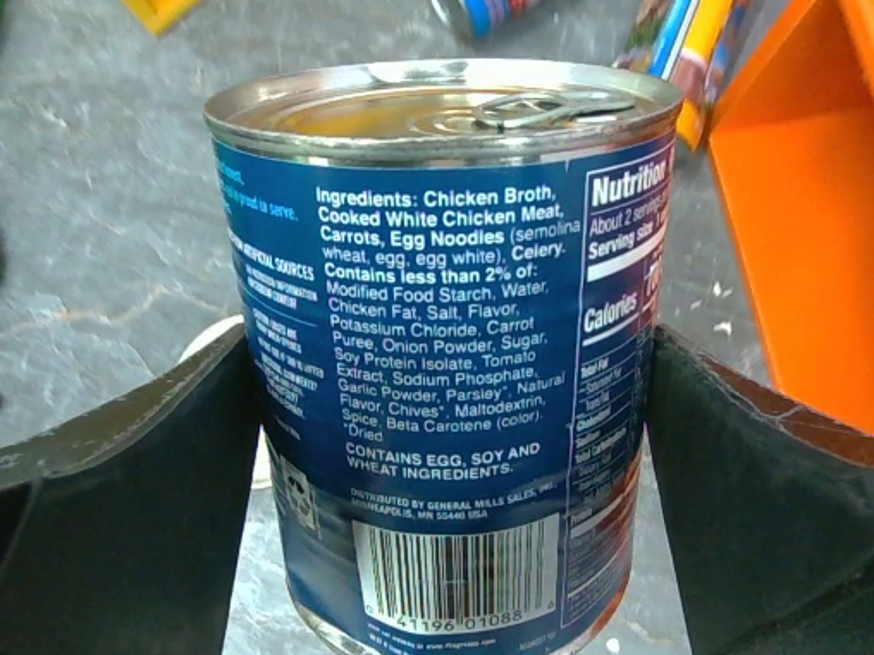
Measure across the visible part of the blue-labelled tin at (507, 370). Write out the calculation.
Physical span: about 7.0 cm
Opposite edges: (257, 370), (647, 370)
Span in pixels = 647 - 257 = 390 px
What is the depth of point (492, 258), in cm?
9.4
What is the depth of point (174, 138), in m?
0.470
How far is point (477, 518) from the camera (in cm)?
11.1
